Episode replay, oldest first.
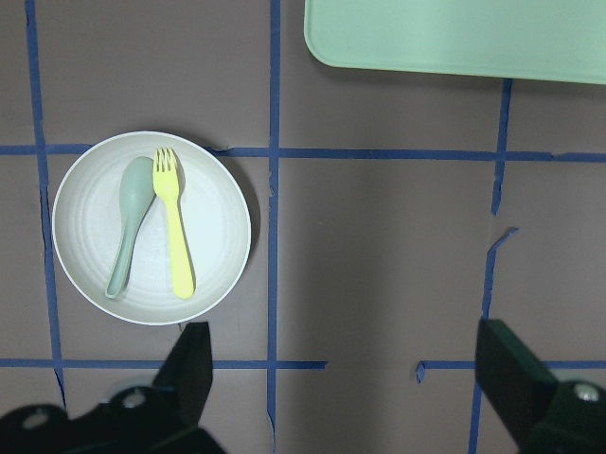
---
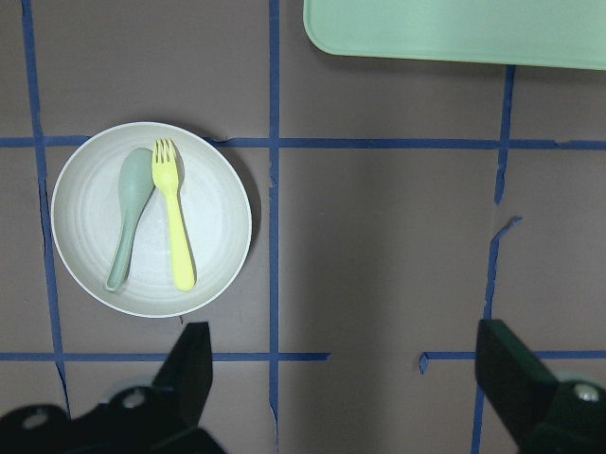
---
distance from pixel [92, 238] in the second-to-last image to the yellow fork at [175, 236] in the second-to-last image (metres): 0.09
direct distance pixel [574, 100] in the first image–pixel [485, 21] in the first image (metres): 0.13
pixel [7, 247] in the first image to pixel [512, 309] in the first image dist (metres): 0.56
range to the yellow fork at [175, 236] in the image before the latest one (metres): 0.46
